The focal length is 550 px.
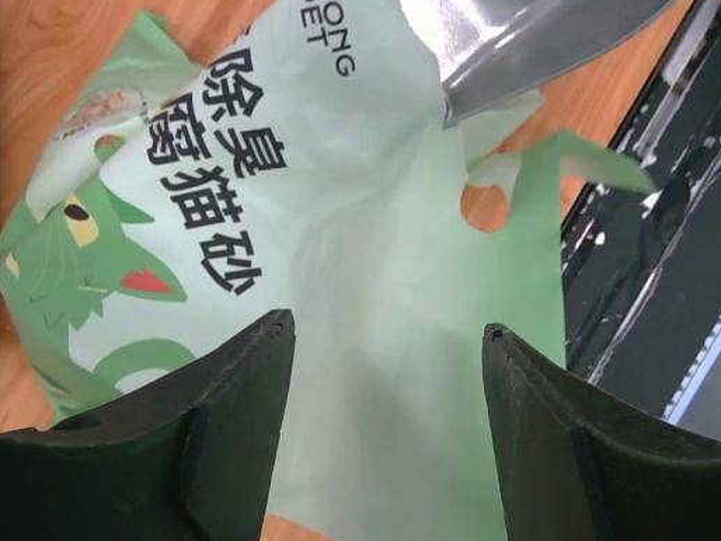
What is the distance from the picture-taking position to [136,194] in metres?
0.228

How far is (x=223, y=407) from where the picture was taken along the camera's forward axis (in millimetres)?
89

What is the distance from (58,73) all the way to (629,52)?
1.257 feet

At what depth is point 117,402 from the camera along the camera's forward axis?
0.283 ft

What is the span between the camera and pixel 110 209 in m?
0.233

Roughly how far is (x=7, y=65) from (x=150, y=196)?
0.769 feet

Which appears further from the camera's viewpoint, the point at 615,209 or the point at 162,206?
the point at 615,209

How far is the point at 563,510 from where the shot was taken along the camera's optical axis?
0.075 metres

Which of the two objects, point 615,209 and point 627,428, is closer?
point 627,428

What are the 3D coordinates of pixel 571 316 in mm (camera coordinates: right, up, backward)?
(141, -30, -359)

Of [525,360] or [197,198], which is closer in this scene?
[525,360]

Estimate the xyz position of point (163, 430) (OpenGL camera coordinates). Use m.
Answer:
(-0.024, -0.020, -0.069)

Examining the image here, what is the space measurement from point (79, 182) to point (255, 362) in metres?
0.194

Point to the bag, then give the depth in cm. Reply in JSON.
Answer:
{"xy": [324, 199], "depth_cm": 21.3}

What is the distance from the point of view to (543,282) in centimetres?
18.2

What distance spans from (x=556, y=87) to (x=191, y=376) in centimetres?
33.6

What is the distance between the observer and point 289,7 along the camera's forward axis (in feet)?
0.579

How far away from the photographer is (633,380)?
35.5 cm
